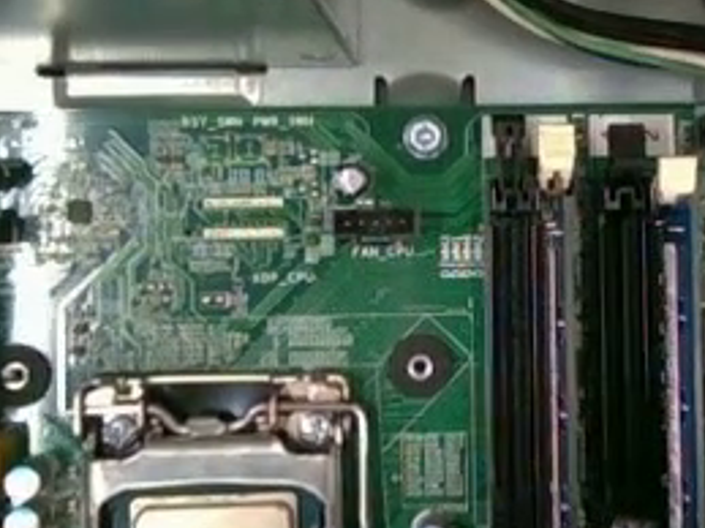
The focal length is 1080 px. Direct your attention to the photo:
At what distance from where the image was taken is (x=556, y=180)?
0.194 meters

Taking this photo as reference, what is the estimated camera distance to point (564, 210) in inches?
7.76

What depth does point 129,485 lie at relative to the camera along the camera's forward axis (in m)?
0.208

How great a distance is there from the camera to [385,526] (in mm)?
209

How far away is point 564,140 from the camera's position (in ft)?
0.623

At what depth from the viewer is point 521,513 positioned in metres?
0.202

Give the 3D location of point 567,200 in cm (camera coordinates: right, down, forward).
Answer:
(4.0, -1.2, 19.6)

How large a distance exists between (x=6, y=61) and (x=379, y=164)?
0.239ft

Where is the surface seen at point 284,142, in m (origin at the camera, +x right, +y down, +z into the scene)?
(-0.012, -0.023, 0.208)

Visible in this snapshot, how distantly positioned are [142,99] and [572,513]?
0.367ft

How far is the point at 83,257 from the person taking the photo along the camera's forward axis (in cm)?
21.2

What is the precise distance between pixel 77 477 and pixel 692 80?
0.138 meters

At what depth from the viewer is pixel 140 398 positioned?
0.209 meters

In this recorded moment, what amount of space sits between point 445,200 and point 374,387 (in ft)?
0.124

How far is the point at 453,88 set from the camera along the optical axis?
0.701ft

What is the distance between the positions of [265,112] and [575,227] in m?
0.063

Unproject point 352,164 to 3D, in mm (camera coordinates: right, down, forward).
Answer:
(0, -19, 206)

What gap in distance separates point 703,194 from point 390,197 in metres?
0.060
